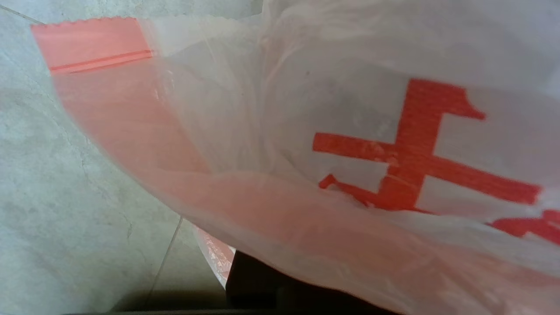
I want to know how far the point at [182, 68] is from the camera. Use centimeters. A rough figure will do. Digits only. 29
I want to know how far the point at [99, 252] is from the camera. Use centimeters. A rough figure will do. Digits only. 50
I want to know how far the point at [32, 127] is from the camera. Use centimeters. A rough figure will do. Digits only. 36
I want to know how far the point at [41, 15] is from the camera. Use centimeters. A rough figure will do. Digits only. 29
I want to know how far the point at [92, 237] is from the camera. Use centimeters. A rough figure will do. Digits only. 48
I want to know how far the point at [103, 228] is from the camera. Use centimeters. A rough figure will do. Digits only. 46
